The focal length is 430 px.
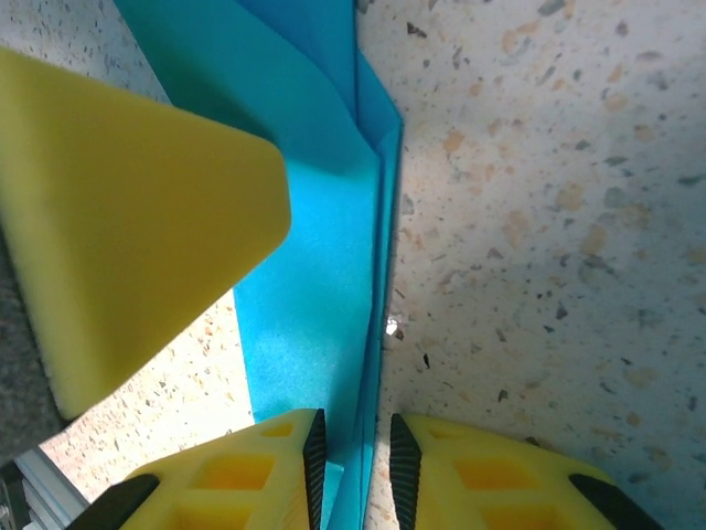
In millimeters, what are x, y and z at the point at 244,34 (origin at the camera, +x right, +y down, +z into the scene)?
(-22, -47, 85)

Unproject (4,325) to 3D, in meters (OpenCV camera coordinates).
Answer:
(-0.031, 0.005, 0.038)

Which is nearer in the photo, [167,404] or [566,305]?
[566,305]

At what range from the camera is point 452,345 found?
0.262 feet

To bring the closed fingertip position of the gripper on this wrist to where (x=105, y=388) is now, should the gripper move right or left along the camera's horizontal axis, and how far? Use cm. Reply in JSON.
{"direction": "left", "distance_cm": 2.7}

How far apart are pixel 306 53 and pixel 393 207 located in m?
0.033

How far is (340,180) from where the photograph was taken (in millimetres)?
82

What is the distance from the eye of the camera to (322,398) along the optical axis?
0.100 metres

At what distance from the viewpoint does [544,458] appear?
2.61 inches

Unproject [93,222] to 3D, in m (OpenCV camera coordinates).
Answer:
(-0.025, -0.005, 0.041)

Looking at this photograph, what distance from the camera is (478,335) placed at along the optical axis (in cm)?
7.6

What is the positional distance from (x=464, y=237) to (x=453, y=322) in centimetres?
1.6

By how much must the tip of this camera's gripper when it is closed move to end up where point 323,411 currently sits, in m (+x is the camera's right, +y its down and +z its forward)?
(-0.008, -0.003, 0.002)

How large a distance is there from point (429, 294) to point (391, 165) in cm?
2.5

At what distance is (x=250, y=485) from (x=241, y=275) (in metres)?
0.036

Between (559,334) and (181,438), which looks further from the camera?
(181,438)

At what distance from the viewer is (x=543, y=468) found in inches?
2.49

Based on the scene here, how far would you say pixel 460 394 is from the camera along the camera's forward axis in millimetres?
81

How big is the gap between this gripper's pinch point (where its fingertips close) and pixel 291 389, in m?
0.022

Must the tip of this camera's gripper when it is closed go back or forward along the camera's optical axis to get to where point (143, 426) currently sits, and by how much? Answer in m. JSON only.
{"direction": "forward", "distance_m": 0.076}

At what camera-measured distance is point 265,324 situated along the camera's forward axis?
10.5cm

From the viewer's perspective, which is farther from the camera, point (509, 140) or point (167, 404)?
point (167, 404)

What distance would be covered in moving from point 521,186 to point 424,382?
0.042 meters

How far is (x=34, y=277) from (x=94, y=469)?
9.01 inches

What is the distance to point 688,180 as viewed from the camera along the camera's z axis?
0.054m
